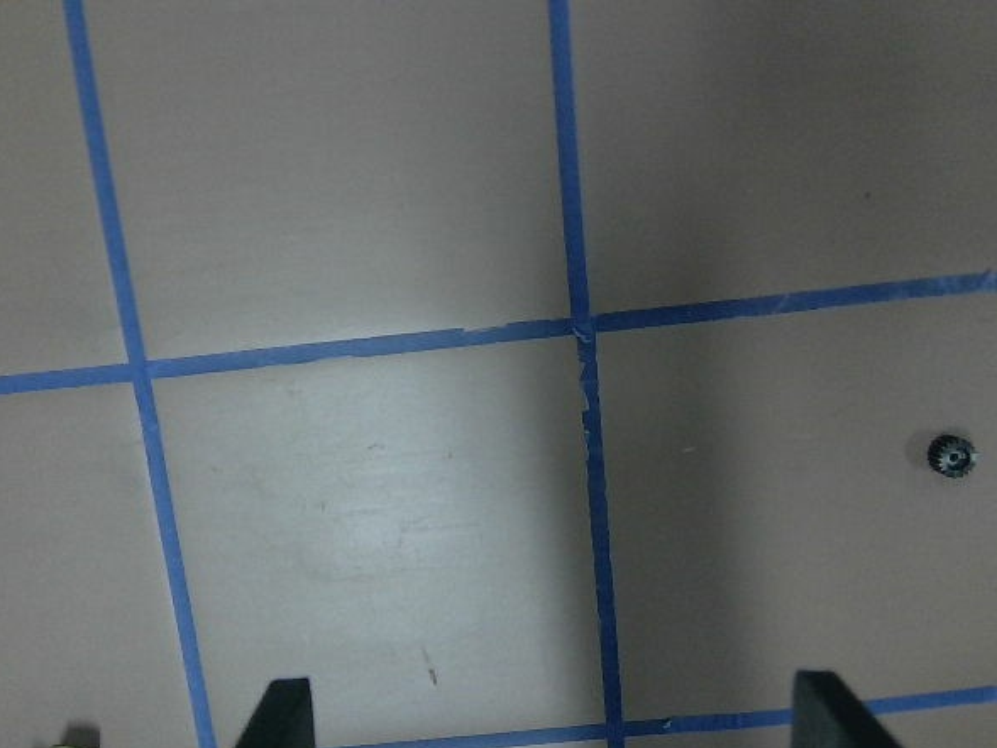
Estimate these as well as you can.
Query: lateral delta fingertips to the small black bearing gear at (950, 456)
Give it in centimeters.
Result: 23.7 right
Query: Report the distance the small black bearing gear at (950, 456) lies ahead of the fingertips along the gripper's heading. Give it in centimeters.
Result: 26.2
